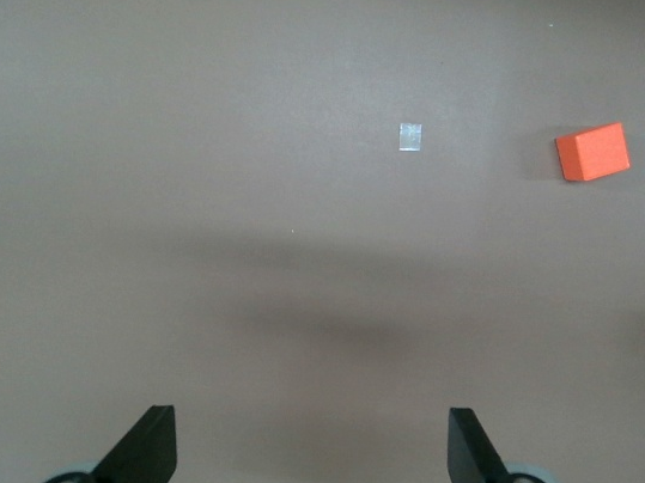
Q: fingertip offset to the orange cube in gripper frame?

The fingertips will meet the orange cube after a gripper-frame move of 26.9 cm right, 12.7 cm up and 32.6 cm forward.

